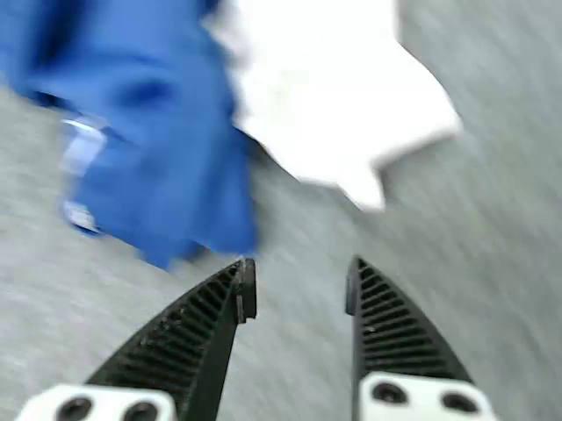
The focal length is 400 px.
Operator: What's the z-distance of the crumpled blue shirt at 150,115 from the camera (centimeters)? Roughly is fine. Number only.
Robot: 24
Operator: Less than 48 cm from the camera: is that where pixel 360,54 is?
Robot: yes
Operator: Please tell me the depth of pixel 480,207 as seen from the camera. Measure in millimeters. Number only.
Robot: 230
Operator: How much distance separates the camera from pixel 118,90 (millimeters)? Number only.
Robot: 239
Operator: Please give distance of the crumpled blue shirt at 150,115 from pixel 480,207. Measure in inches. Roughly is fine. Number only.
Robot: 8
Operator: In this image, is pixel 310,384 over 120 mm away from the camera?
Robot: yes
